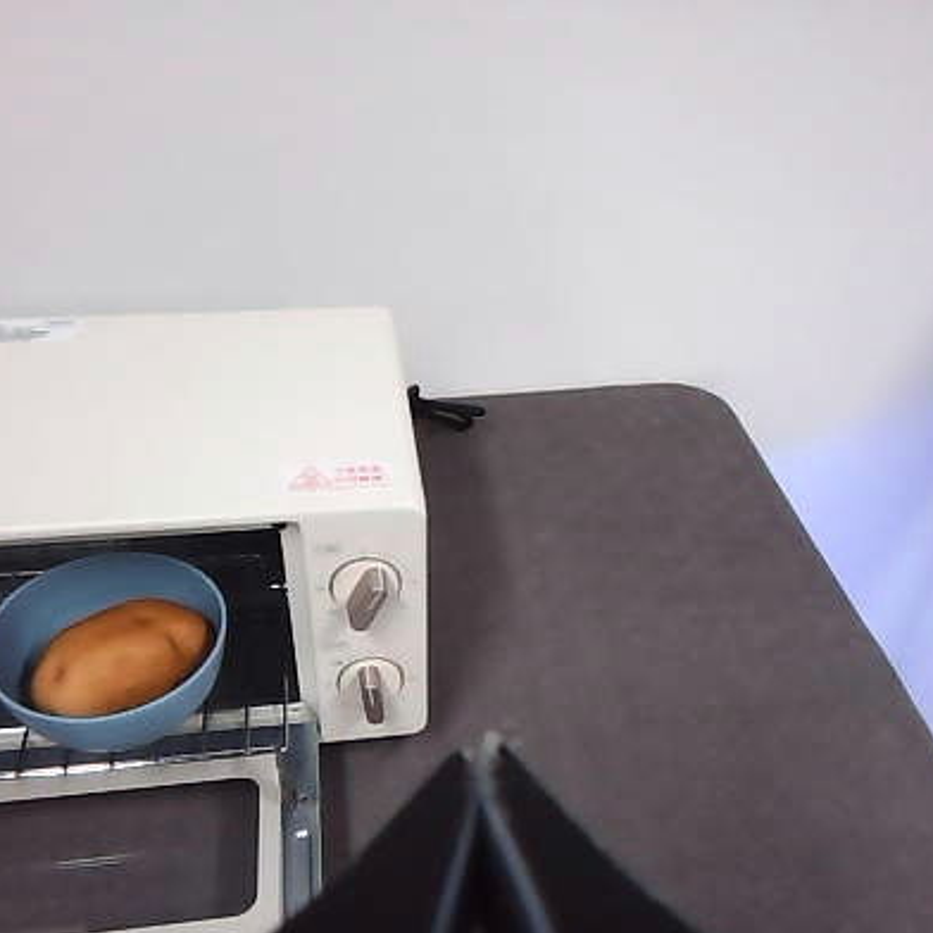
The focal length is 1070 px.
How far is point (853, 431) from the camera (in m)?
1.111
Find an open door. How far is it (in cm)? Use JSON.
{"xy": [20, 869], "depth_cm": 59.6}
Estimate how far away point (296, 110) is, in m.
0.778
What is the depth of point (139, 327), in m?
0.645
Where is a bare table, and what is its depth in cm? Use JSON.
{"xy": [660, 669], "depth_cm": 73.7}
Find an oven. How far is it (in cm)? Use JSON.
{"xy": [67, 429], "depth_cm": 56.3}
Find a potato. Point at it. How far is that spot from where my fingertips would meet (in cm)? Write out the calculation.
Where the fingertips would meet: pixel (486, 774), depth ≈ 13.4 cm
Potato: pixel (124, 655), depth ≈ 55.9 cm
Forward = object depth - fingertip depth = 55.9 - 13.4 = 42.5 cm
Right of the fingertips ≈ -18.9 cm
Down from the fingertips ≈ 2.0 cm
Straight-line distance = √(forward² + right² + down²) = √(42.5² + (-18.9)² + 2.0²) = 46.6 cm
